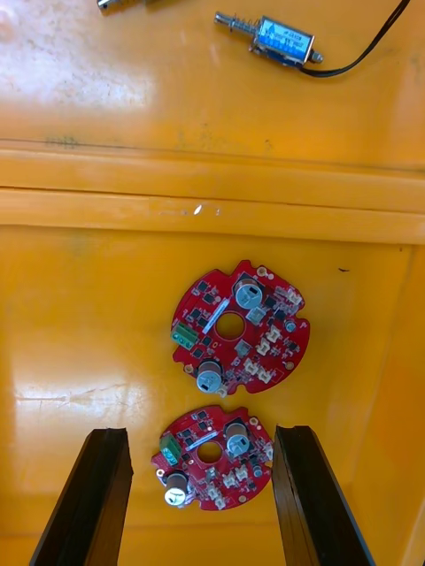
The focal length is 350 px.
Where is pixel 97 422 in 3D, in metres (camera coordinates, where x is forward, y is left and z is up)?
(0.258, 0.079, -0.111)

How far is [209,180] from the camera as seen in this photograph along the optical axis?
148mm

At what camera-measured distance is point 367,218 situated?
0.523ft

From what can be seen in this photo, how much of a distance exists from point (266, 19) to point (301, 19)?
2.8 centimetres

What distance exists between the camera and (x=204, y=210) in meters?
0.15

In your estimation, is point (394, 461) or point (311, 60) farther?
point (394, 461)

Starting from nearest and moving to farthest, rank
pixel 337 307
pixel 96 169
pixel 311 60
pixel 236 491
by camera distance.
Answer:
pixel 96 169 < pixel 311 60 < pixel 337 307 < pixel 236 491

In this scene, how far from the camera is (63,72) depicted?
7.32 inches

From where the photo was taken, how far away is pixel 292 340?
9.19 inches

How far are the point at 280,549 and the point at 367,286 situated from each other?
24.2 cm

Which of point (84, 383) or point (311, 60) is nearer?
point (311, 60)

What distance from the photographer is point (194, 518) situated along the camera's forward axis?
0.30m

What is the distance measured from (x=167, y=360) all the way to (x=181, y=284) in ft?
0.19

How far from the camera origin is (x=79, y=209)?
14.6cm

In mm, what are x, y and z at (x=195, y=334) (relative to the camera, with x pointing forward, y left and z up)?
(229, 6, -40)

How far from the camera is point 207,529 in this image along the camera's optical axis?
301 mm

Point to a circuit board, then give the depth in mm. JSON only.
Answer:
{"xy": [212, 459], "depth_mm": 271}

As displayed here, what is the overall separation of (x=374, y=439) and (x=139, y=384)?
192 millimetres
